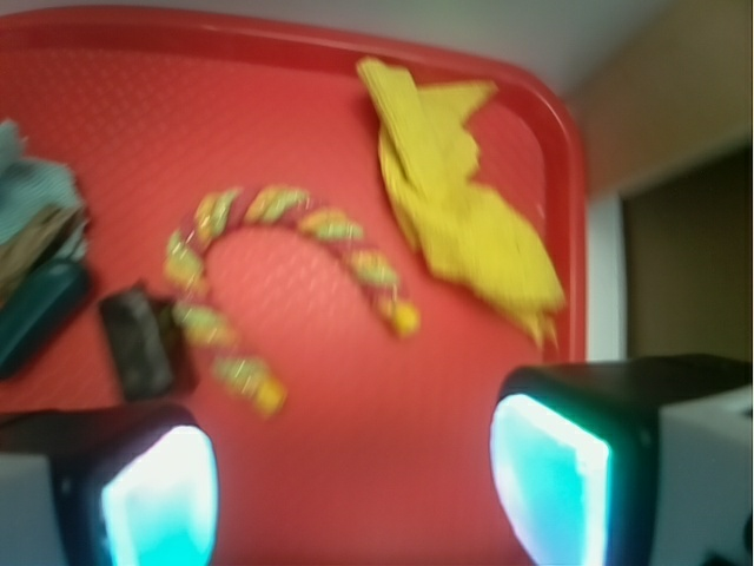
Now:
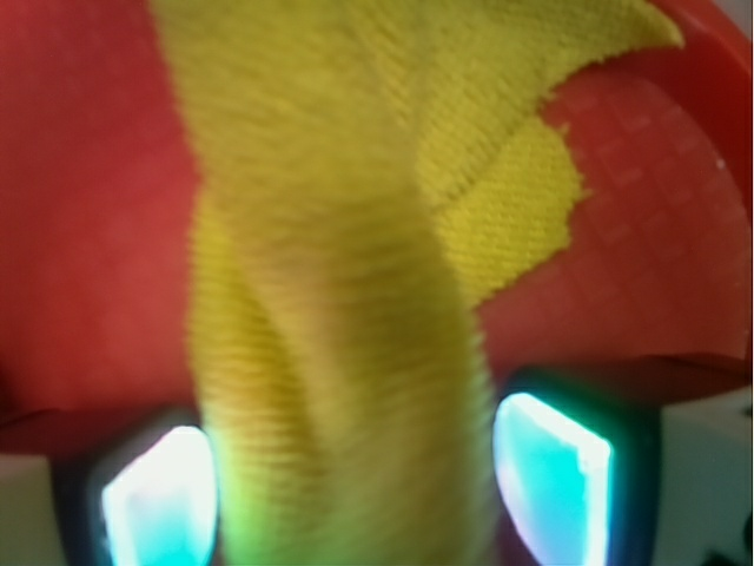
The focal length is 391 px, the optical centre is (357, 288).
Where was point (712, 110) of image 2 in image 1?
[521, 107]
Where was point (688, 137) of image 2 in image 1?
[514, 118]
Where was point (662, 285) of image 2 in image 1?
[513, 170]
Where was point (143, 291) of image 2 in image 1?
[343, 201]
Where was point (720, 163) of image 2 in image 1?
[527, 125]
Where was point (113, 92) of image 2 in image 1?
[311, 132]
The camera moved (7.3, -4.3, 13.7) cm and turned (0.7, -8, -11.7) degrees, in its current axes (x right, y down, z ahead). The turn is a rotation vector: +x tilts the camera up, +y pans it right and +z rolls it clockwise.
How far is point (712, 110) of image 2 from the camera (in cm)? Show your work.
Same point in image 1: (521, 107)
Lens distortion: too large to triangulate
Depth by eye ≈ 7.1 cm
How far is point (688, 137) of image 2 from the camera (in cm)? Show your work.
Same point in image 1: (514, 118)
Lens distortion: too large to triangulate
Depth by eye ≈ 7.4 cm
